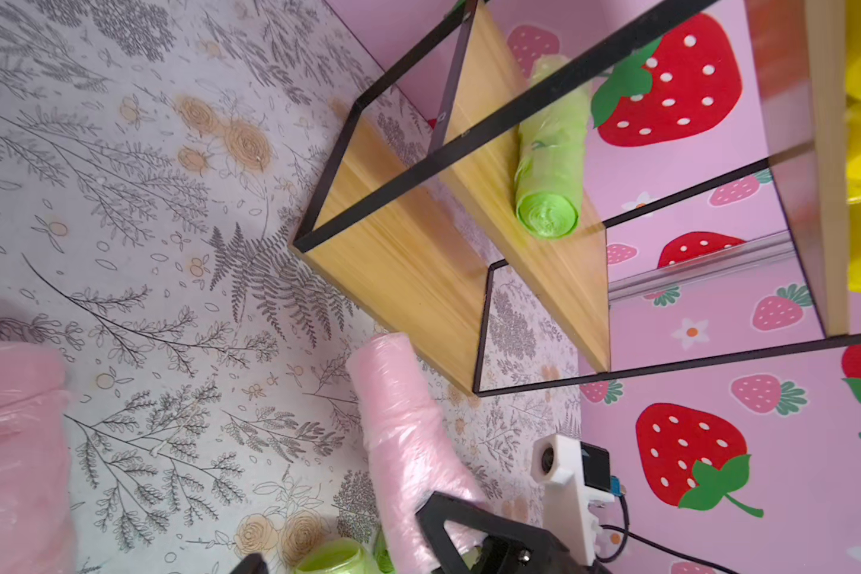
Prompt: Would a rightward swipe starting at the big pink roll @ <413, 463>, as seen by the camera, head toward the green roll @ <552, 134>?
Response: yes

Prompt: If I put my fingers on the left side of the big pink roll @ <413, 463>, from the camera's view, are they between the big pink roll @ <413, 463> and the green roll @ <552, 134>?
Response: no

